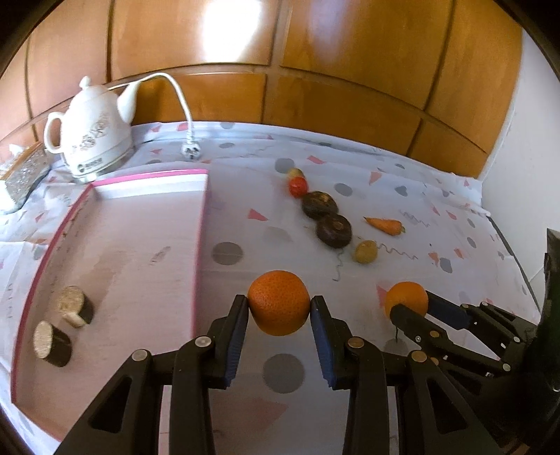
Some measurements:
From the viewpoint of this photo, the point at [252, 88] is 351 millimeters away.
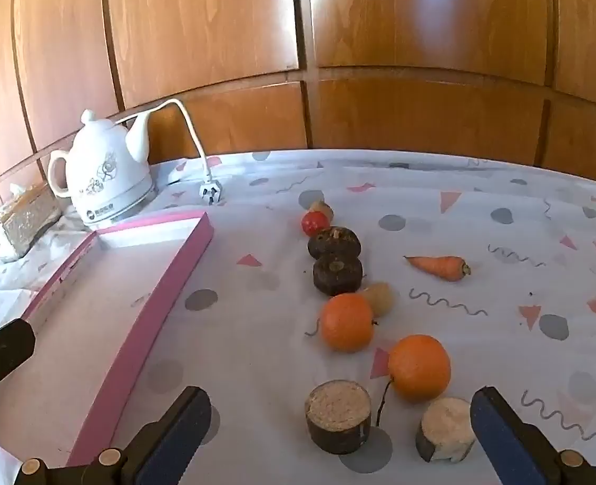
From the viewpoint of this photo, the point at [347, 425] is 138 millimeters away.
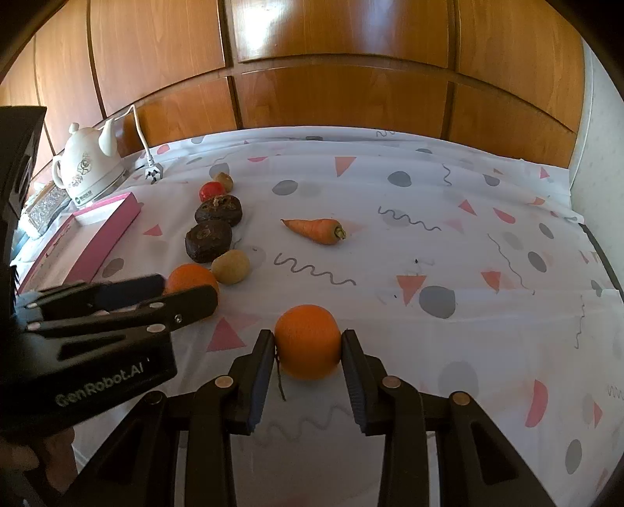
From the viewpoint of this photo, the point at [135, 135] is 388 millimeters away.
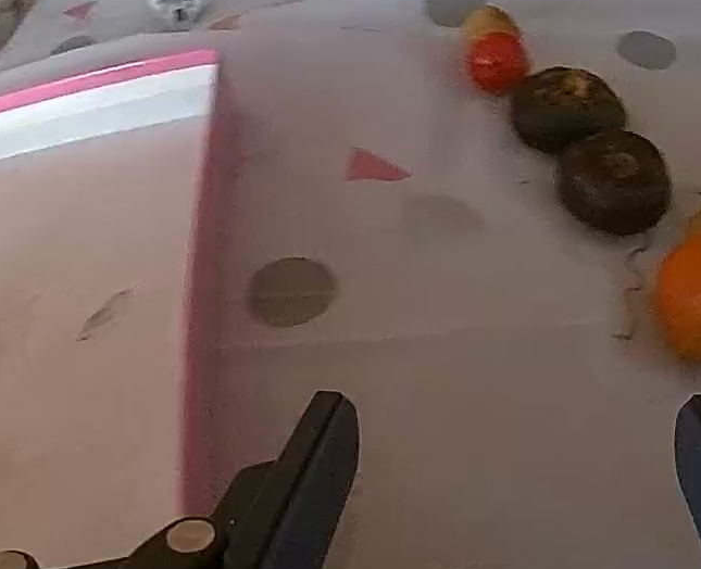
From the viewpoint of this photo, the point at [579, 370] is 187 millimeters away.
